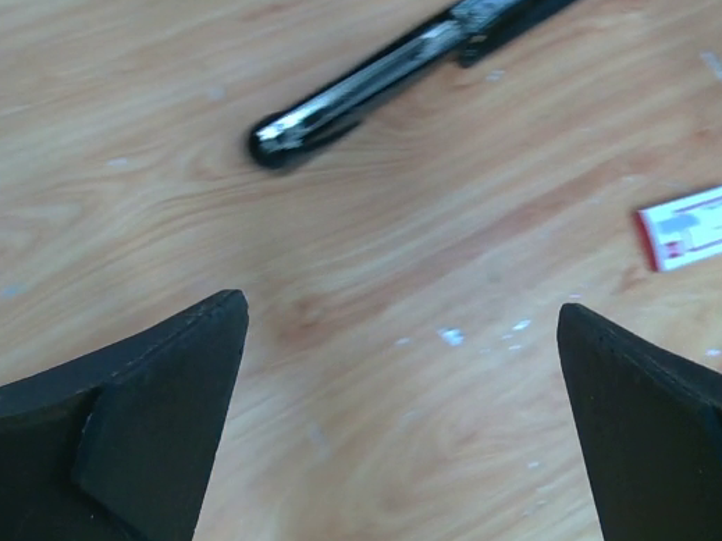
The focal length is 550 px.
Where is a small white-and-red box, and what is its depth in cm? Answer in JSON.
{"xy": [704, 224], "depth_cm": 32.9}
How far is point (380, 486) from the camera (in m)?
0.294
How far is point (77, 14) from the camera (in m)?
0.299
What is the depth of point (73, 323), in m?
0.280
